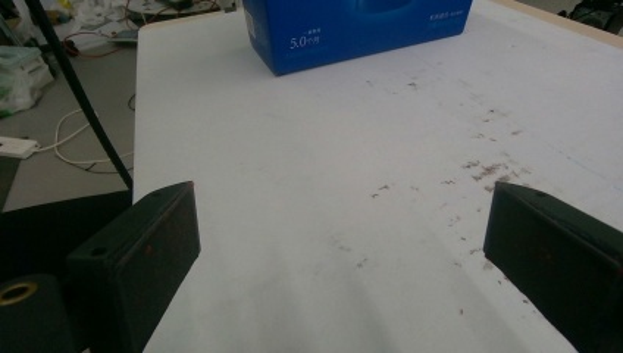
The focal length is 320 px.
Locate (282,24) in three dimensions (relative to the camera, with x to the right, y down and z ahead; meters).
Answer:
(-0.027, -0.146, 0.305)

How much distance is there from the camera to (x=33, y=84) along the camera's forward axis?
5.756 ft

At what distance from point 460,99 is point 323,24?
0.15 metres

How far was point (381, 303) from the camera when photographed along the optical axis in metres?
0.17

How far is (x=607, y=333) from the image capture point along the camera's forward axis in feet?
0.21

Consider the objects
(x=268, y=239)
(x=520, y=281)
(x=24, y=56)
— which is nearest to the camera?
(x=520, y=281)

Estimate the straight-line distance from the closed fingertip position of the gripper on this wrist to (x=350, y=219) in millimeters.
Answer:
96

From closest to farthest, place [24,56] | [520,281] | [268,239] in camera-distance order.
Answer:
[520,281] → [268,239] → [24,56]

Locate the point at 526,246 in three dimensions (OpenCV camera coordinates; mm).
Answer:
(52, 17, 77)

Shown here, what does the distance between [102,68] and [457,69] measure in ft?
7.64

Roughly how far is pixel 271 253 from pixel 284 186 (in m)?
0.06

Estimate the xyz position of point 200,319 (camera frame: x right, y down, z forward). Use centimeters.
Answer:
(-5.8, 7.6, 16.8)

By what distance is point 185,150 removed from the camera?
268 millimetres

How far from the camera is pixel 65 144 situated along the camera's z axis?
4.656ft

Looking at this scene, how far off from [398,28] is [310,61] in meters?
0.10

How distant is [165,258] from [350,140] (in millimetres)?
204

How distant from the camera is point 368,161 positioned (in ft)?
0.79

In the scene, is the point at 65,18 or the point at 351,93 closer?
the point at 351,93

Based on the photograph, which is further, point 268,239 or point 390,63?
point 390,63

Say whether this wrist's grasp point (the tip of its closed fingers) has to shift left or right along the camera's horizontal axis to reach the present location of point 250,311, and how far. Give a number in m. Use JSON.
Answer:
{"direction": "left", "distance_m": 0.041}

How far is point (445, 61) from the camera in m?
0.34

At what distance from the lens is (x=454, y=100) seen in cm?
28.7

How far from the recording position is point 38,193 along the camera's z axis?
1209mm

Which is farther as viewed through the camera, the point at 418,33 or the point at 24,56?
the point at 24,56

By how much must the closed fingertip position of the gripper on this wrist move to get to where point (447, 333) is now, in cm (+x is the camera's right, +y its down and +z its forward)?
(5.6, 6.9, 4.0)

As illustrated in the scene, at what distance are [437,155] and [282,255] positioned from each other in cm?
13.6

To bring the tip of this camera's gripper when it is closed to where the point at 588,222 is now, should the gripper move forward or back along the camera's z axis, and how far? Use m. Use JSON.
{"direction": "back", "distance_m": 0.045}
